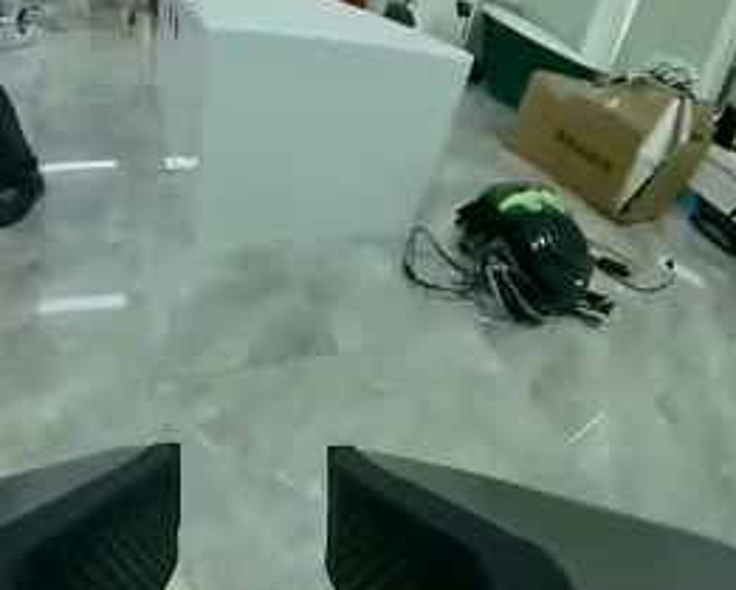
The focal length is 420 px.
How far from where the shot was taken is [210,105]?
798 mm

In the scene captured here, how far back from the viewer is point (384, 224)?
4.365 feet

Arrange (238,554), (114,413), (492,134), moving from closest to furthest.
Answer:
(238,554)
(114,413)
(492,134)

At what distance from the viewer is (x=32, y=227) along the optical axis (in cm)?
89.7

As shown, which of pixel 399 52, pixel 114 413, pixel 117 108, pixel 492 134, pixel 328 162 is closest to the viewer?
pixel 114 413

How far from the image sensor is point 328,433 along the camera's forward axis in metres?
0.80

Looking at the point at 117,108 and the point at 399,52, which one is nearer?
the point at 399,52

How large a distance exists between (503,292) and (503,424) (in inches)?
15.62

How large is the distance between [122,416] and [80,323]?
0.25 m

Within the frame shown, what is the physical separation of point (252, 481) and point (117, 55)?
8.882 feet

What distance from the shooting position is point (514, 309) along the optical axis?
3.946 ft

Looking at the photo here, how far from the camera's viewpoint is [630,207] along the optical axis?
1955 millimetres

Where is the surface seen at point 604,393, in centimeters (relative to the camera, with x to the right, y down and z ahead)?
(62.3, 26.1, 111.4)

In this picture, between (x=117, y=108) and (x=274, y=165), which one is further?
(x=117, y=108)

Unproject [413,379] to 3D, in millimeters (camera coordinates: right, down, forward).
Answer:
(100, 184, 956)

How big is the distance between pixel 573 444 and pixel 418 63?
0.95 meters

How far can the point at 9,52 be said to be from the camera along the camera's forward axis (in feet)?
6.08

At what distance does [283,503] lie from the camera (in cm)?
67.2

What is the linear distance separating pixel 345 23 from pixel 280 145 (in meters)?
0.43

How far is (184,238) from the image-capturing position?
1.06 m

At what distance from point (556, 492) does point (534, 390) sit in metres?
0.26

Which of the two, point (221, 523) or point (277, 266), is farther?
point (277, 266)

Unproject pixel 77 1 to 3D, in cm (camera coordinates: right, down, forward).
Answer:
(-316.3, -337.8, 342.0)
